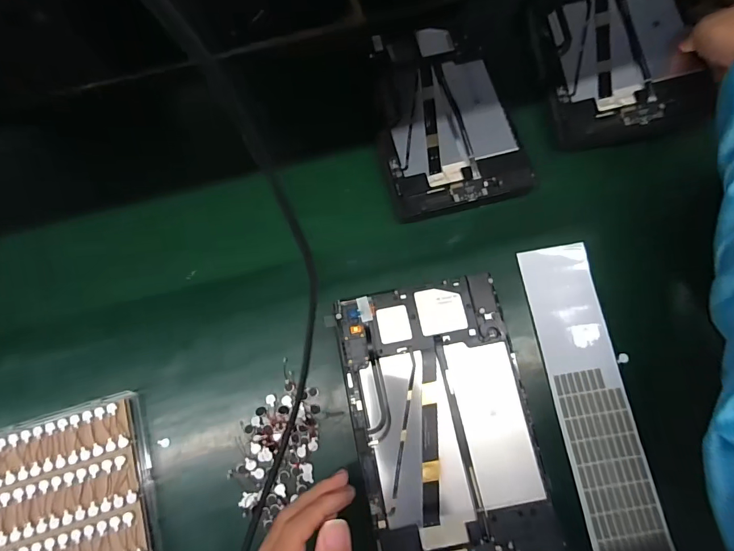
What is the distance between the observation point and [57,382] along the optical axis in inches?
16.90

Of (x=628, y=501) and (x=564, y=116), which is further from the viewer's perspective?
(x=564, y=116)

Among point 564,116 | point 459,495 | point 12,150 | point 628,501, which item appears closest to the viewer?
point 459,495

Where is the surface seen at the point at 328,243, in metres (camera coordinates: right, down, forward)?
(-0.043, -0.034, 0.439)

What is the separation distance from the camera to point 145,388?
1.335 feet

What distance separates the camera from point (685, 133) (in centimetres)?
42.4

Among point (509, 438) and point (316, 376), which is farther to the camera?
point (316, 376)

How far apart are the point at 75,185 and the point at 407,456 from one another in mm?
599

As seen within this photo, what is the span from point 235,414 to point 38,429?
0.617 feet

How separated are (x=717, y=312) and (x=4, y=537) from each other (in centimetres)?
64.3

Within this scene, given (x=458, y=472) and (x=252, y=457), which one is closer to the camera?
(x=458, y=472)

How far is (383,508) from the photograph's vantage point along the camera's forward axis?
0.317 m

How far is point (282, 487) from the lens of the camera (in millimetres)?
369

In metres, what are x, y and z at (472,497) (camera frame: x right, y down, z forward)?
(0.086, 0.182, 0.317)

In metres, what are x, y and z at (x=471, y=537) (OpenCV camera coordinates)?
(0.084, 0.210, 0.308)

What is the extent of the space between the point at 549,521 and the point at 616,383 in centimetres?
15.7

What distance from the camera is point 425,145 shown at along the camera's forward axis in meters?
0.460

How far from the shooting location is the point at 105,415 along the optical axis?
1.242 ft

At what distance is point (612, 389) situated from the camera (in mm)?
389

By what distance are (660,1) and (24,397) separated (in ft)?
2.719

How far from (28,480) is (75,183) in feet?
1.347

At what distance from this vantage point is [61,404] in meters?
0.422

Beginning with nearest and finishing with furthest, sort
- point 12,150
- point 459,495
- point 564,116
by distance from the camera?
point 459,495, point 564,116, point 12,150
